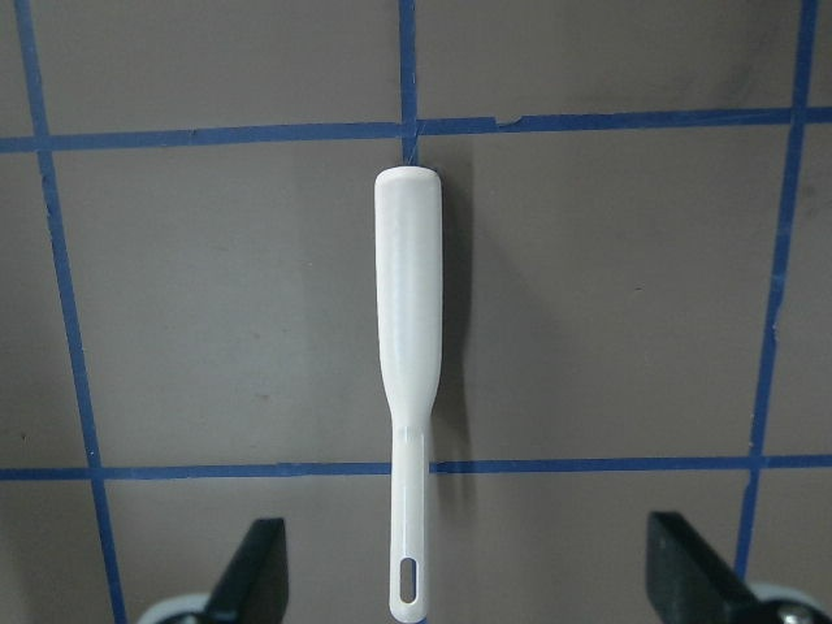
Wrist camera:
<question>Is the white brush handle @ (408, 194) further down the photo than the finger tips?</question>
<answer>no</answer>
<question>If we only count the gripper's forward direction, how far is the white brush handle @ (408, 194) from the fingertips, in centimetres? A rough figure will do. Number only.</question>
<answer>19</answer>
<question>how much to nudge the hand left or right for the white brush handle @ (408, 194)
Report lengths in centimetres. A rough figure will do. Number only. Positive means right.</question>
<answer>-2</answer>
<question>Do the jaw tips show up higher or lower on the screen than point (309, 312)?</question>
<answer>lower</answer>
